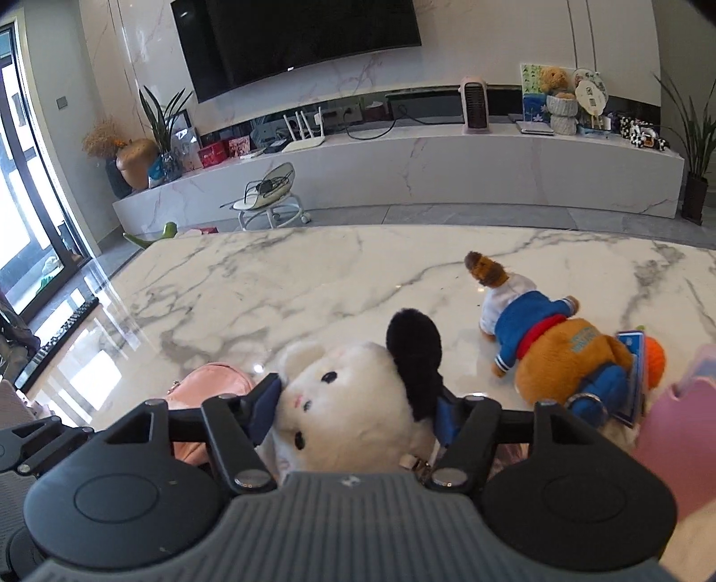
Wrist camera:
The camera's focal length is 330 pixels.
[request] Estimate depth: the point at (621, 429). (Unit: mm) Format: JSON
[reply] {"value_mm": 160}
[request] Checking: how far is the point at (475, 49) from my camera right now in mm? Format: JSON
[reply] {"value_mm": 1080}
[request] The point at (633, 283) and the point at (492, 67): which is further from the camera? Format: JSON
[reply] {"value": "point at (492, 67)"}
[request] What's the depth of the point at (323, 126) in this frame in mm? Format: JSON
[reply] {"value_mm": 1497}
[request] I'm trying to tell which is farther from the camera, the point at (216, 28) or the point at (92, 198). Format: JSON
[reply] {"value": "point at (92, 198)"}
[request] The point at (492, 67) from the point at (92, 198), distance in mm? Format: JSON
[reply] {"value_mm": 2848}
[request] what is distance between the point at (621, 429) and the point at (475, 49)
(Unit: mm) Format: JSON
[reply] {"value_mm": 1533}
